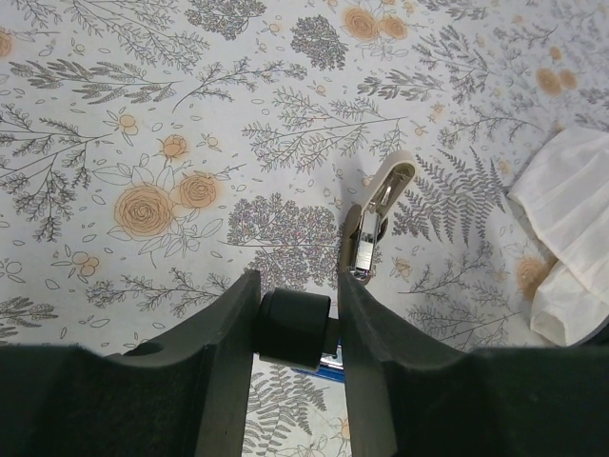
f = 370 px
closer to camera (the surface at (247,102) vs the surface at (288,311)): surface at (288,311)
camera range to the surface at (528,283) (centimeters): 37
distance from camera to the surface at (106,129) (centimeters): 27
